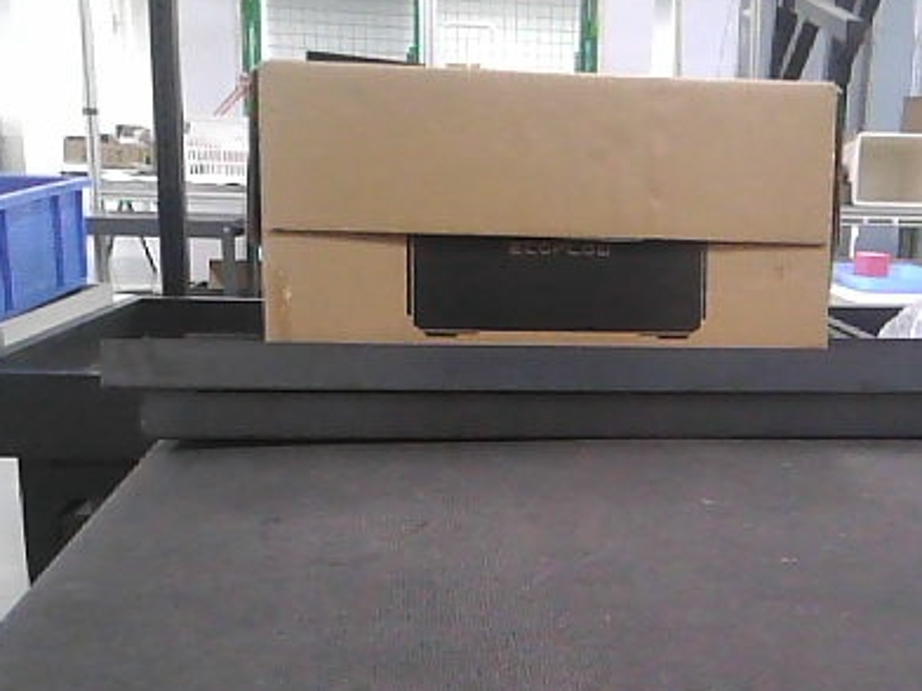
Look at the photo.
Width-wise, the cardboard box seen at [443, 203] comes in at 0.21 m.
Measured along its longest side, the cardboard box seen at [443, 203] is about 0.45 m.
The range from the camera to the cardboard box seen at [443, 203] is 0.90 m.
